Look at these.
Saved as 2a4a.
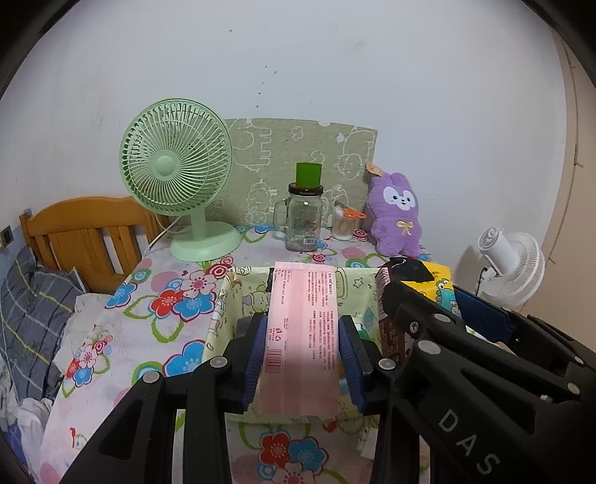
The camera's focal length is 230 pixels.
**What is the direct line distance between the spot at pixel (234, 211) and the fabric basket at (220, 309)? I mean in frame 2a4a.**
17.1 inches

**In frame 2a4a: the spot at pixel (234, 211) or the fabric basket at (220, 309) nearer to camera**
the fabric basket at (220, 309)

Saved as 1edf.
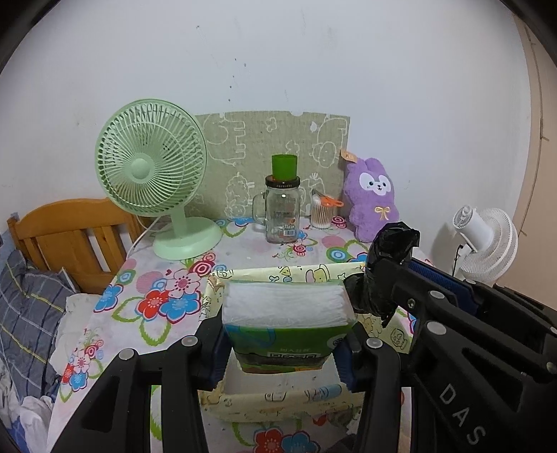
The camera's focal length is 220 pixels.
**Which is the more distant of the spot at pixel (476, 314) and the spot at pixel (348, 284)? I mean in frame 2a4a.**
the spot at pixel (348, 284)

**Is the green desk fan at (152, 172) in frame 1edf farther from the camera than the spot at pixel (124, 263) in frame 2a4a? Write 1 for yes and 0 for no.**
0

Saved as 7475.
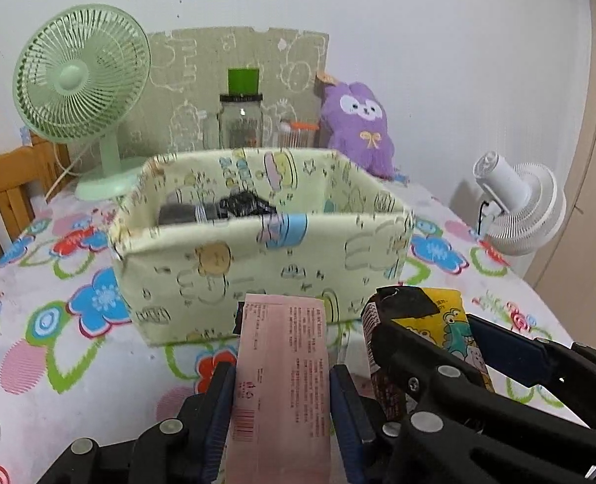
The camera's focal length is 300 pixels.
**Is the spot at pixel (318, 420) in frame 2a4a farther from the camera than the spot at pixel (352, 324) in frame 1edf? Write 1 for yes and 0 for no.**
1

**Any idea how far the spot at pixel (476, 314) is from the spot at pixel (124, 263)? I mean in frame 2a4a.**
33.8 inches

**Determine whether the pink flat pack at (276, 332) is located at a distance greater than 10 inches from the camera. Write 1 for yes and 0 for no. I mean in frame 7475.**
0

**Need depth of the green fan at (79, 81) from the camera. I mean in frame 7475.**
11.0 inches

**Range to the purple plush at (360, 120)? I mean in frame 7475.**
21.2 inches

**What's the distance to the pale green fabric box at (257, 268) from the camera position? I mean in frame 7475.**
7.1 inches

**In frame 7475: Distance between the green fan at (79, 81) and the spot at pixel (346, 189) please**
14.5 inches

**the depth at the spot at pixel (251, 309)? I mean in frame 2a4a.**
11.4 inches

